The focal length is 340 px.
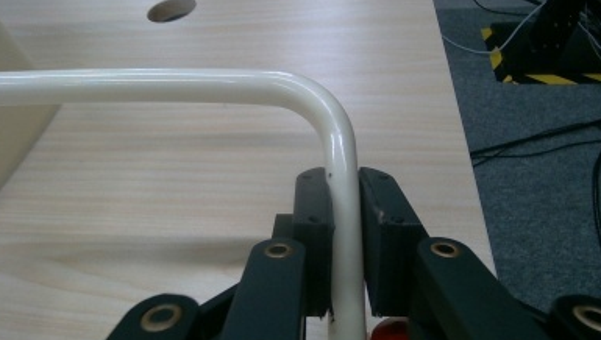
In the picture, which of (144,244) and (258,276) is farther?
(144,244)

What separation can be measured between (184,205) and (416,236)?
15.5 cm

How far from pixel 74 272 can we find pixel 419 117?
0.707 feet

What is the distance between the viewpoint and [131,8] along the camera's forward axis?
1.172ft

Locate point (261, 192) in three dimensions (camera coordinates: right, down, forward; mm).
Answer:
(-22, 13, 194)

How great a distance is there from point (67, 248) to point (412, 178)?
7.68 inches

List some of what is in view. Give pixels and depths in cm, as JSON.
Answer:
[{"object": "bar", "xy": [339, 162], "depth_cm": 9.7}]

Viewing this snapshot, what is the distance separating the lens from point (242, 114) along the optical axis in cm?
23.6

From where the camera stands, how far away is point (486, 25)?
1329 mm

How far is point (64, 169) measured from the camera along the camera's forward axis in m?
0.228

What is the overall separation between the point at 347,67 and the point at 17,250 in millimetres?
236

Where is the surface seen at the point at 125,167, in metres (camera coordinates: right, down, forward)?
(-0.112, -0.001, 0.221)

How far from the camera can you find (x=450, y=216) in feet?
0.556

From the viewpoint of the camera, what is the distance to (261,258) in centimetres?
6.6

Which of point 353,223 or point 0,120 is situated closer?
point 353,223

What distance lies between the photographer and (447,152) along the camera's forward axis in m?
0.194

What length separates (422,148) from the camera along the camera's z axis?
7.79 inches

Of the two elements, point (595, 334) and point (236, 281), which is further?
point (236, 281)
